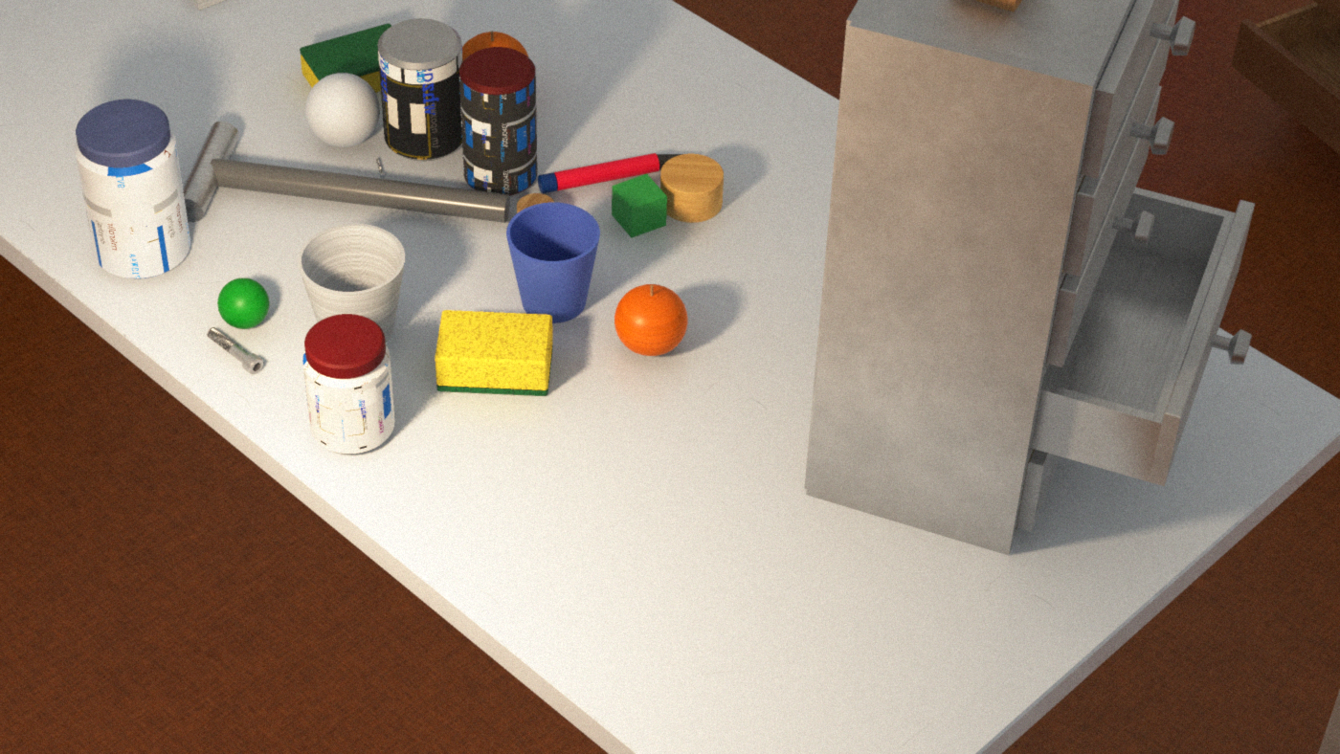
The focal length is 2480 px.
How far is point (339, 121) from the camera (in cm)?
220.5
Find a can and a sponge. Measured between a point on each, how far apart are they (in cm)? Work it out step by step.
Can: pixel (421, 88), depth ≈ 217.7 cm
Sponge: pixel (494, 353), depth ≈ 200.5 cm
Offset in the image plane ≈ 24.7 cm
Depth offset = 217.7 - 200.5 = 17.2 cm
Total distance = √(offset in the image plane² + depth offset²) = √(24.7² + 17.2²) = 30.1 cm
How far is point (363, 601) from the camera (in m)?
2.796
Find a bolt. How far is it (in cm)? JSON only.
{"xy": [236, 351], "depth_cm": 203.8}
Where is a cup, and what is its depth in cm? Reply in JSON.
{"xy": [353, 273], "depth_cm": 208.0}
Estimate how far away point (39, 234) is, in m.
2.154
